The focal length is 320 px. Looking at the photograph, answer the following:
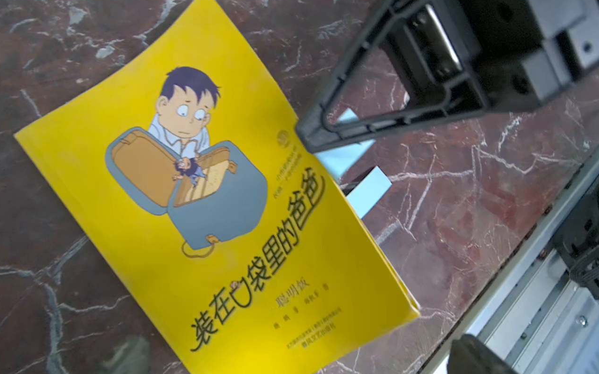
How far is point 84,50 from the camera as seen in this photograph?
216 millimetres

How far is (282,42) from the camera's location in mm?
269

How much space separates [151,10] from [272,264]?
7.99 inches

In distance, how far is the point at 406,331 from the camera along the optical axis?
0.25 meters

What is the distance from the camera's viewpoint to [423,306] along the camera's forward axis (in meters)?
0.26

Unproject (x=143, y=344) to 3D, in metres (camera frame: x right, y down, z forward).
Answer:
(-0.046, 0.043, 0.096)

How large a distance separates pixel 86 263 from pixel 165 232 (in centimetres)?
4.9

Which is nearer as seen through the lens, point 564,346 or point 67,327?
point 67,327

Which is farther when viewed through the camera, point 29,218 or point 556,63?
point 29,218

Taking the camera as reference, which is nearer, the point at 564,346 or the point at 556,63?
the point at 556,63

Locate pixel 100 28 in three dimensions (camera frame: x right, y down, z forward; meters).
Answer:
(-0.144, -0.107, 0.222)

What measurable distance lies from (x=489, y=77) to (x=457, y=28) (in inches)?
0.89

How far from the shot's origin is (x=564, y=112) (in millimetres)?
373

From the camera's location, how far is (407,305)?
0.14 m

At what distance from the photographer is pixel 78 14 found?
0.22 m

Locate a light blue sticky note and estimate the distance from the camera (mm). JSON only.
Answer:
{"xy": [371, 191], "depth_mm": 264}

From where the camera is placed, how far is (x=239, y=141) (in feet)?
0.64

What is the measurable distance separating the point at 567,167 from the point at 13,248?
49.7 cm
